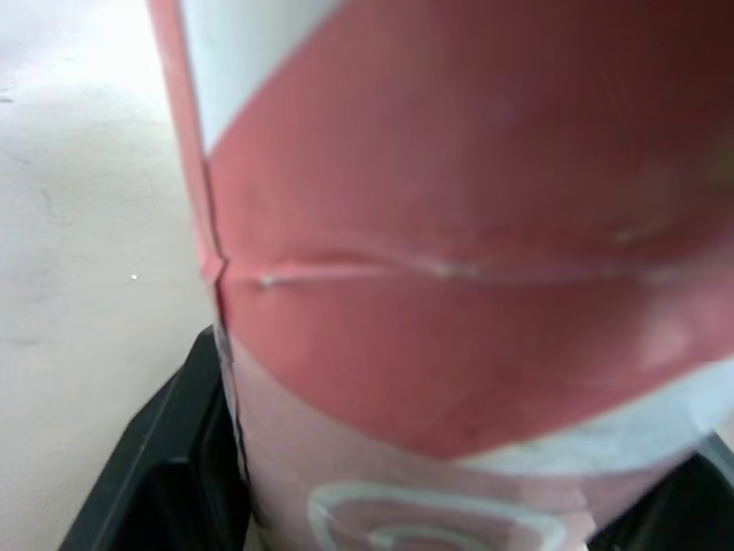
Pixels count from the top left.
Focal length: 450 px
I'm checking: the spot at 86,242 further than 3.6in from the camera?
(1) No
(2) Yes

(2) Yes

Along the viewing direction, how far away is the spot at 60,184?
(1) 5.6in
(2) 8.4in

(1) 5.6in

For this image, determine the depth of the spot at 451,225.
(1) 13.8in
(2) 3.6in
(3) 7.1in
(4) 1.9in

(4) 1.9in

I want to know how far the spot at 444,273 is from the camera.
(1) 0.9in
(2) 0.4in
(3) 4.0in
(4) 1.9in

(4) 1.9in

Depth estimate for the spot at 457,121, please.
(1) 1.2in
(2) 1.7in

(2) 1.7in

depth from camera for the spot at 536,451
(1) 10.5in
(2) 2.2in
(3) 4.8in
(4) 22.9in

(2) 2.2in

From where this photo was taken, how far away is the spot at 609,530?
(1) 1.2in
(2) 1.8in
(3) 2.7in

(3) 2.7in

